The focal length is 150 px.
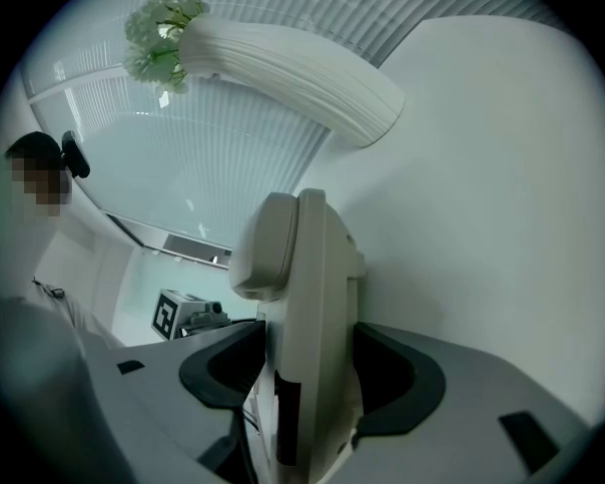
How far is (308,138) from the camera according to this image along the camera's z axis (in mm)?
377

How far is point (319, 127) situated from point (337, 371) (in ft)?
1.528

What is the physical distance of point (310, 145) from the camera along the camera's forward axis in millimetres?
395

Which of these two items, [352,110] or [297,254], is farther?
[352,110]

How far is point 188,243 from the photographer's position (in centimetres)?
188.0

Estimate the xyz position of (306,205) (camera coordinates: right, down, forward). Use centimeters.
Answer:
(0.2, -1.8, 7.4)

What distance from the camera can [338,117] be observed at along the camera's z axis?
0.405ft

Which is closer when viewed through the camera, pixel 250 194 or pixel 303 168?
pixel 303 168

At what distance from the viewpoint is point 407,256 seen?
3.12 inches

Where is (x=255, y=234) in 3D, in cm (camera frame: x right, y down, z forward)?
(-2.2, -0.3, 7.0)

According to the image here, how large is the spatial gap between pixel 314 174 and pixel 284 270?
313 mm

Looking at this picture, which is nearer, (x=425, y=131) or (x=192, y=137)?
(x=425, y=131)

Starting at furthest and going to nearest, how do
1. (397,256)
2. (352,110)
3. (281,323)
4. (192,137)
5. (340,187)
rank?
(192,137)
(340,187)
(352,110)
(397,256)
(281,323)

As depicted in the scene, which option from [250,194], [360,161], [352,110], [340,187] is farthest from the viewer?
[250,194]

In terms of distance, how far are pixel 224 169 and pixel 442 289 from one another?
626 millimetres

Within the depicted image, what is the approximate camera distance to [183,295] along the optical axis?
19.7 cm

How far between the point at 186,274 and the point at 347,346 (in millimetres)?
2231

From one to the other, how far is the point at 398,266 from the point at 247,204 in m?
0.661

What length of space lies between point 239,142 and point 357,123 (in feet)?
1.364

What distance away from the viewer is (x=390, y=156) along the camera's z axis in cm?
11.0

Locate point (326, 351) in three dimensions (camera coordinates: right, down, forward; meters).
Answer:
(0.010, 0.050, 0.059)

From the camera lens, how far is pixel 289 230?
7.0 centimetres

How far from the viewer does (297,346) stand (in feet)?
0.179
